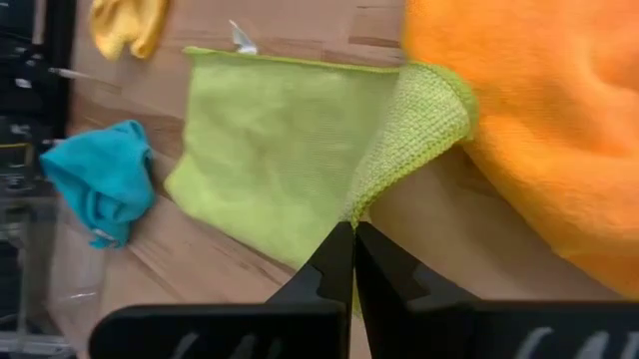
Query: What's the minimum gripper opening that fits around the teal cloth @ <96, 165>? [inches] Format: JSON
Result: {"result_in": 4.0}
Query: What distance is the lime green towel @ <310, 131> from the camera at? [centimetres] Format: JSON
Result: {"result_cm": 23.5}
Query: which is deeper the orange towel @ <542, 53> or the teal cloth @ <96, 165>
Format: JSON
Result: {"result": "teal cloth"}
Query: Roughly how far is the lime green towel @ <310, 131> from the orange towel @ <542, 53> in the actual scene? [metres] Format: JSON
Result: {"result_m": 0.144}
